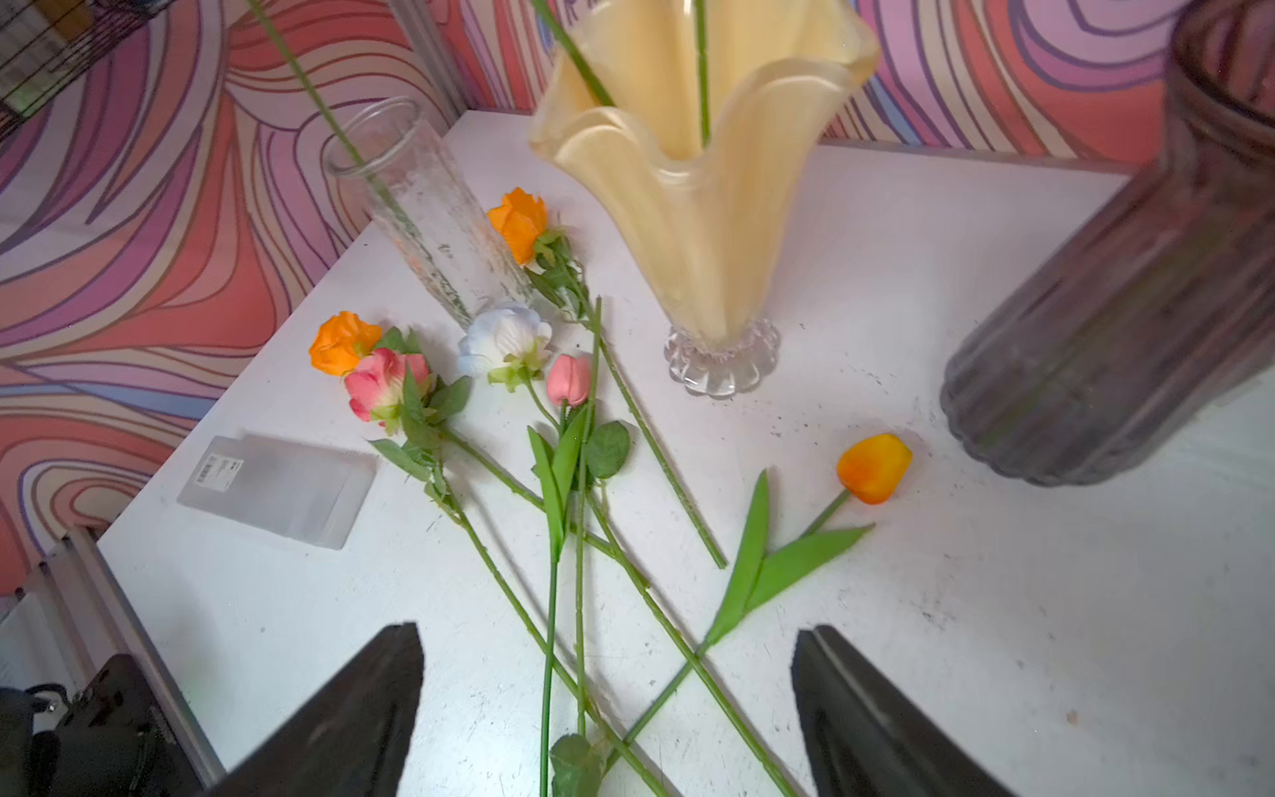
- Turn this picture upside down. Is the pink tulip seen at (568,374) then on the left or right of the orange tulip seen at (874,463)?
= right
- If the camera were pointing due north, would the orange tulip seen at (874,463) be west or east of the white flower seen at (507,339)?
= east
